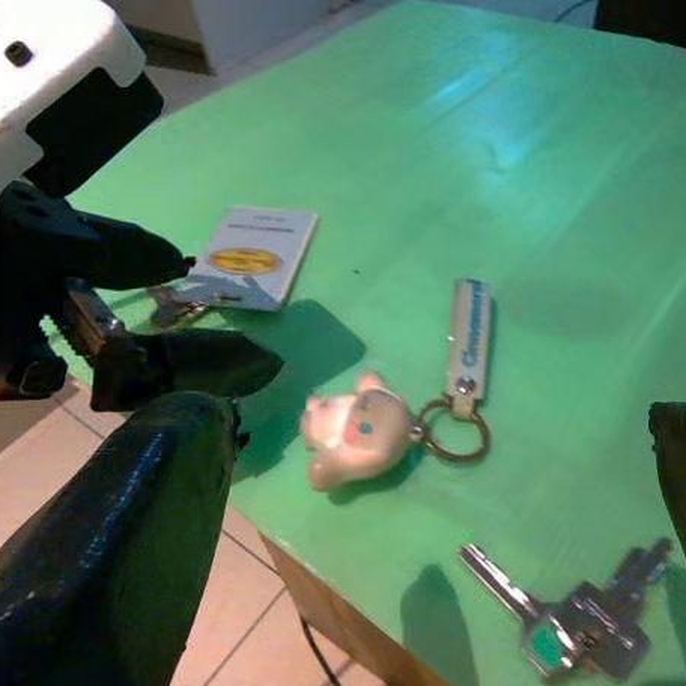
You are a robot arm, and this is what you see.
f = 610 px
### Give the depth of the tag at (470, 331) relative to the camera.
~248 mm

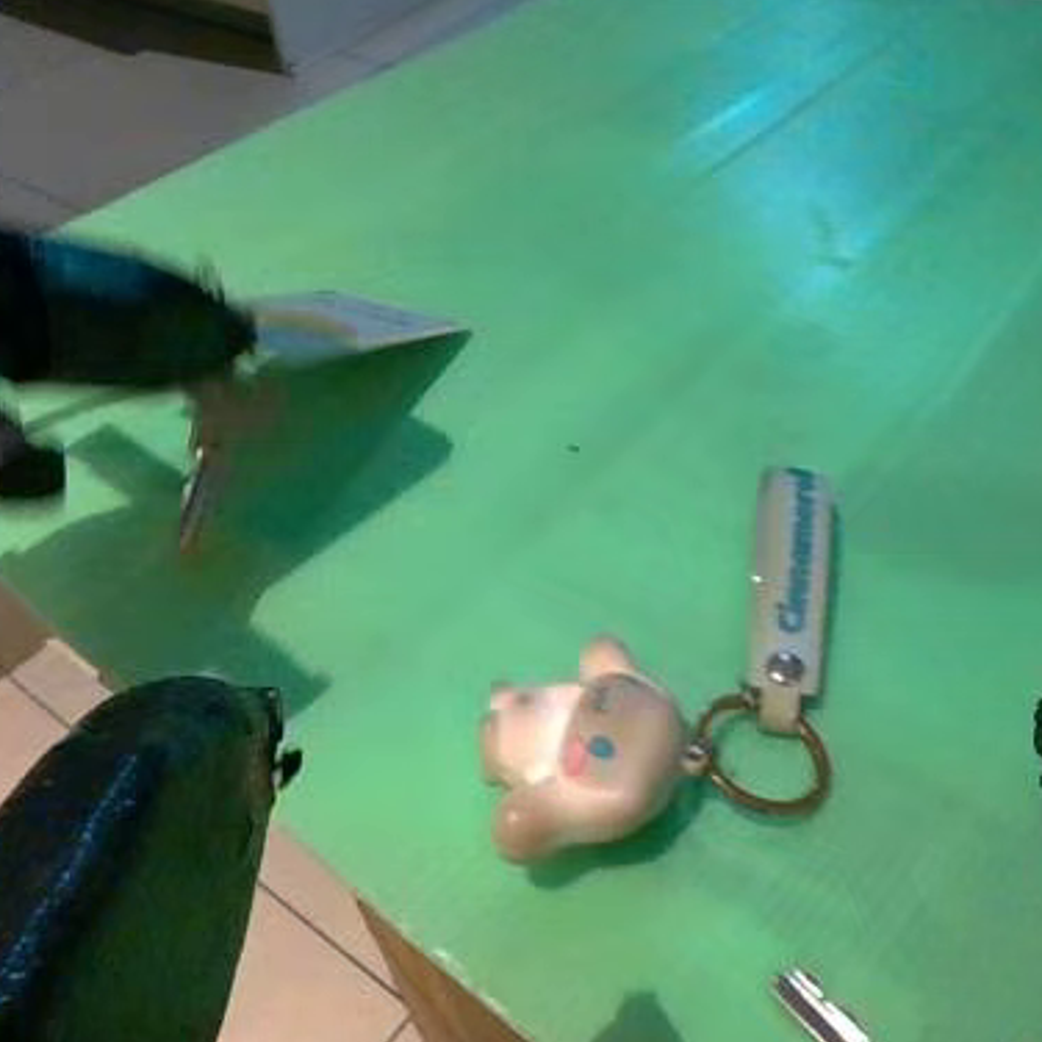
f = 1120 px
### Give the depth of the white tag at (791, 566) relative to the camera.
~244 mm

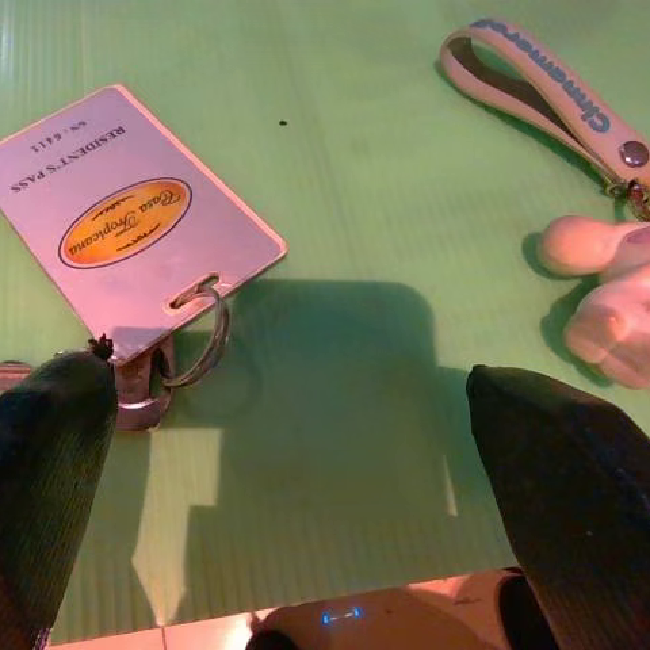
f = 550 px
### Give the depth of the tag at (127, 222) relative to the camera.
~138 mm

